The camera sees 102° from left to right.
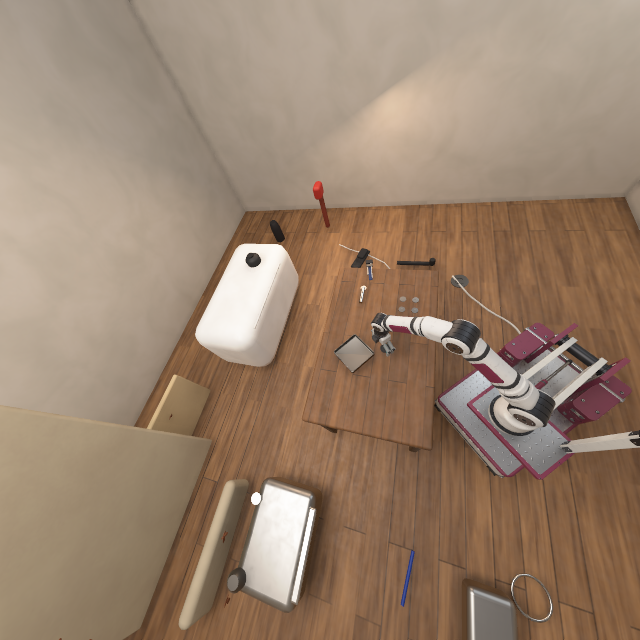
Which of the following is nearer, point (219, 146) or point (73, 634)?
point (73, 634)

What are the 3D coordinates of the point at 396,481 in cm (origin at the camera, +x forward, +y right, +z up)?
(171.0, 50.7, -107.1)

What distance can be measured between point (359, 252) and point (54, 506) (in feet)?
8.808

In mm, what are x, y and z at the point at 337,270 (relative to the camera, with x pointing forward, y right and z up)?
(2708, 184, 520)

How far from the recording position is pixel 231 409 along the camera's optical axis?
2219mm

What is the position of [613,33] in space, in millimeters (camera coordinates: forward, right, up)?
(1597, 1817, 1774)

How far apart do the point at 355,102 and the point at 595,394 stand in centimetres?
267.7

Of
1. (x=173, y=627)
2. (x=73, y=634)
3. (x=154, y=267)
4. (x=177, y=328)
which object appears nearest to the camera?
(x=73, y=634)

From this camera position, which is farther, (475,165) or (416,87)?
(475,165)

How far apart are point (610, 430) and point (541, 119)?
2.301 m

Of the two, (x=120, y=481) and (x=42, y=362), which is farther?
(x=42, y=362)

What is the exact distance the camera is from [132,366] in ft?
7.500

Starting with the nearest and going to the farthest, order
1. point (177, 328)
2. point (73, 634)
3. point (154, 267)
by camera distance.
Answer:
point (73, 634)
point (154, 267)
point (177, 328)

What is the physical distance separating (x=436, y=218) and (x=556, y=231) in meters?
1.034

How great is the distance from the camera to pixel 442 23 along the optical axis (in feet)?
5.641

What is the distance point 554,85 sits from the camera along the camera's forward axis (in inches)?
72.83

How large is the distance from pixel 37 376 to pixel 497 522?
9.858 feet

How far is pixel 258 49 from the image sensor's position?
2.054 meters

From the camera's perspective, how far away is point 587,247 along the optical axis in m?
2.208

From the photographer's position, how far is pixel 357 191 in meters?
2.940

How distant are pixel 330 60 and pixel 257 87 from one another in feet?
2.264

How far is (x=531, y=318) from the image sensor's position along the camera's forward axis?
202.5 centimetres

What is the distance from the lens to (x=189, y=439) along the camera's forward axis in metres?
1.872
